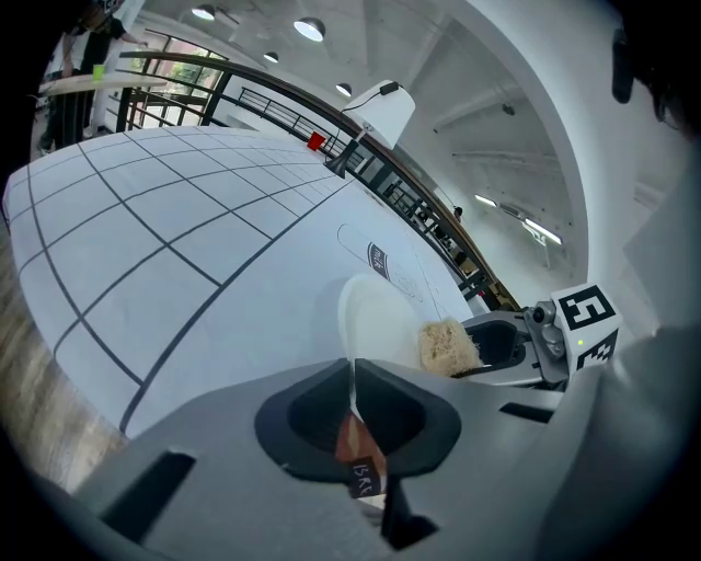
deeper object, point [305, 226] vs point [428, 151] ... point [428, 151]
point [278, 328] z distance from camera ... 10 centimetres
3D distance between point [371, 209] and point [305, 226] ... 35 centimetres
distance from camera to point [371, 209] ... 48 centimetres
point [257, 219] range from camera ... 14 centimetres
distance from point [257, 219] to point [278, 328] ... 11 centimetres
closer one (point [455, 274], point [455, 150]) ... point [455, 274]
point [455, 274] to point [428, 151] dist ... 521 centimetres
